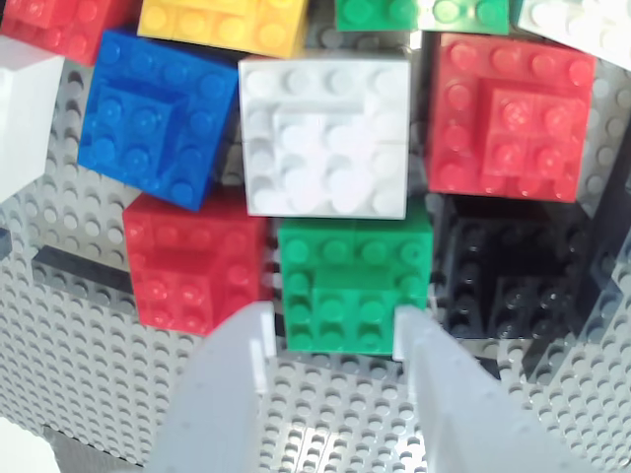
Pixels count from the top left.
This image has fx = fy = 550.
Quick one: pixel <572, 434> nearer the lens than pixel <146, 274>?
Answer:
nope
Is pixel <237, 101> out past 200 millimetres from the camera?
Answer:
nope
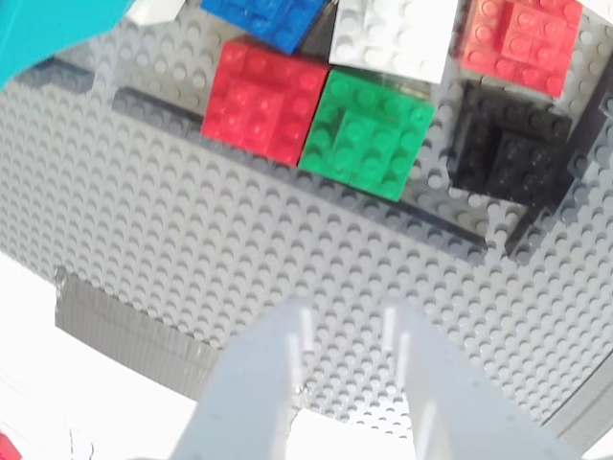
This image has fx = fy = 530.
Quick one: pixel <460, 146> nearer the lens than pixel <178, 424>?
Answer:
yep
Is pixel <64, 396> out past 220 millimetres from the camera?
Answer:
yep
